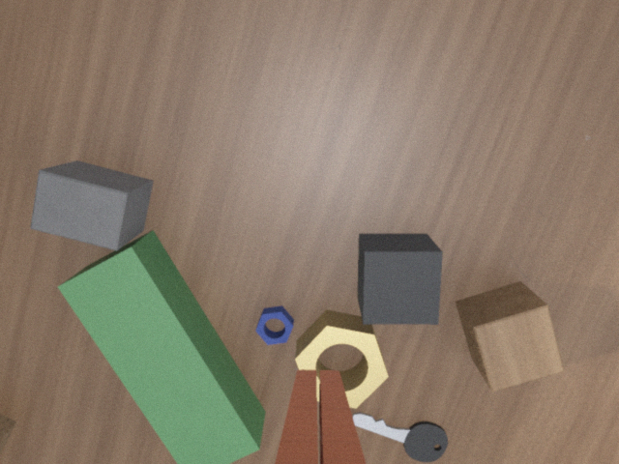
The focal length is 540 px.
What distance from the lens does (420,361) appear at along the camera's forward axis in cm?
27.2

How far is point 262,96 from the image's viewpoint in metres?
0.243

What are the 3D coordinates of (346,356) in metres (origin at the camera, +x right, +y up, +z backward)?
(0.019, -0.063, -0.272)

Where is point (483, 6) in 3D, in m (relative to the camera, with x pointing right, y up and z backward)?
(0.075, 0.098, -0.233)

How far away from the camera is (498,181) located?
0.250 m

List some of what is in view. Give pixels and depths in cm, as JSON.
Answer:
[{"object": "key", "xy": [411, 437], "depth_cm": 27.9}, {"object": "block", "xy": [398, 278], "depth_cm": 22.8}, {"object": "cube", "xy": [510, 335], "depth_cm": 23.3}, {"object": "nut", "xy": [345, 333], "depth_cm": 24.7}]

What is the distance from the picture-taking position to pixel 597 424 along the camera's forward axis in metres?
0.280

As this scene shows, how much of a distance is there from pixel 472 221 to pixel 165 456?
20.0 cm

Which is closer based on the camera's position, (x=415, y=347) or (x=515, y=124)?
(x=515, y=124)

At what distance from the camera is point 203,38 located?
0.778 ft

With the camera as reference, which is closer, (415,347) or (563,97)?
(563,97)

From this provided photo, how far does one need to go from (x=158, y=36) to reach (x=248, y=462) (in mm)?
218

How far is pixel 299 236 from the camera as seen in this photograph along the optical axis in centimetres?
25.8

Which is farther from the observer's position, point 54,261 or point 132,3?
point 54,261

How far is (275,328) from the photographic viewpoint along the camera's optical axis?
269 mm

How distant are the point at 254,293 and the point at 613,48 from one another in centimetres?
19.7

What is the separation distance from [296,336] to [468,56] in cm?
15.4

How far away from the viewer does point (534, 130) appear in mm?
245
